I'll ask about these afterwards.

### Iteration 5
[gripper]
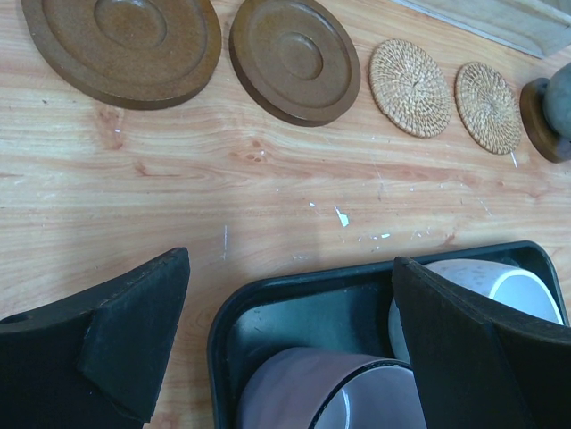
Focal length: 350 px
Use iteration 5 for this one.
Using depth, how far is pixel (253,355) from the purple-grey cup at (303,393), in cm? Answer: 6.9 cm

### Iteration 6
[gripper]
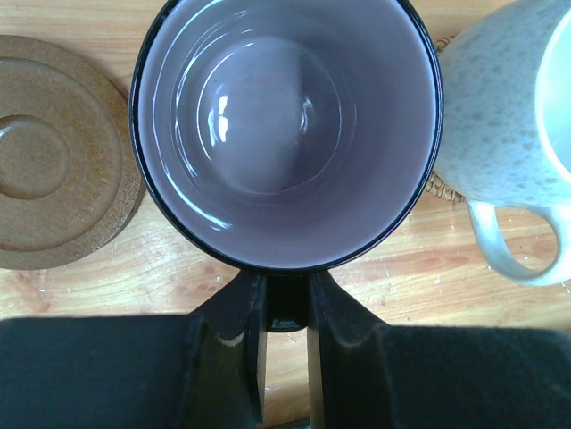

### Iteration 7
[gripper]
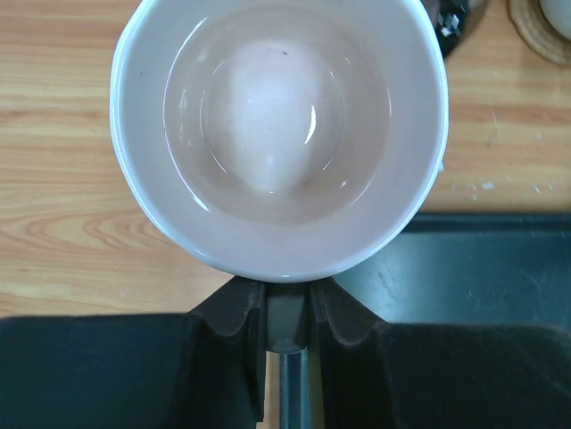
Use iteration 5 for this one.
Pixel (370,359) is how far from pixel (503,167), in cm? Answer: 31.4 cm
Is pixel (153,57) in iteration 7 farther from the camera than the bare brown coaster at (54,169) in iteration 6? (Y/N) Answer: N
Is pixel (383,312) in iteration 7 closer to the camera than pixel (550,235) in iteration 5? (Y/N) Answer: Y
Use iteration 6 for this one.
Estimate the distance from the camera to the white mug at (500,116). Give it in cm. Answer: 13.0 cm
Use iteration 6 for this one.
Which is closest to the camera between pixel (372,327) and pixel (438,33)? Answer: Pixel (372,327)
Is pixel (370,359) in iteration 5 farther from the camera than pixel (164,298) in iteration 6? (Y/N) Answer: N
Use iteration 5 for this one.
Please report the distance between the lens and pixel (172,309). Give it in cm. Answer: 13.1 cm
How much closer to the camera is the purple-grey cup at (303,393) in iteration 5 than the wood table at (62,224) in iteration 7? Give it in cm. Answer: 10.2 cm
